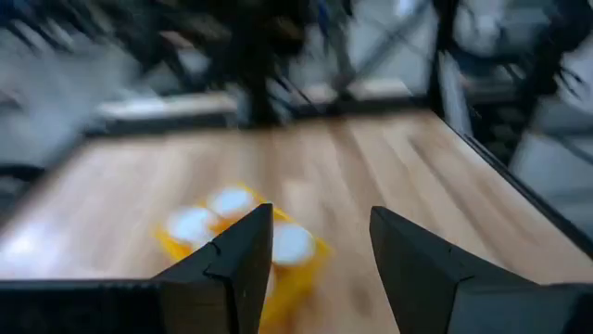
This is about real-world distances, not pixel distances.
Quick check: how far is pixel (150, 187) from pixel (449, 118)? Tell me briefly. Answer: Around 53.8 cm.
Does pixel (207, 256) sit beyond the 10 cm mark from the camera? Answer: No.
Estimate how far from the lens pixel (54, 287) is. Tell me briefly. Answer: About 3.5 cm from the camera.
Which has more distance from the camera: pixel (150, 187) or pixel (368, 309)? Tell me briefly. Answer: Pixel (150, 187), I'd say.
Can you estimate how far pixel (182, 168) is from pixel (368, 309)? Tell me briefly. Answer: Approximately 36.7 cm.
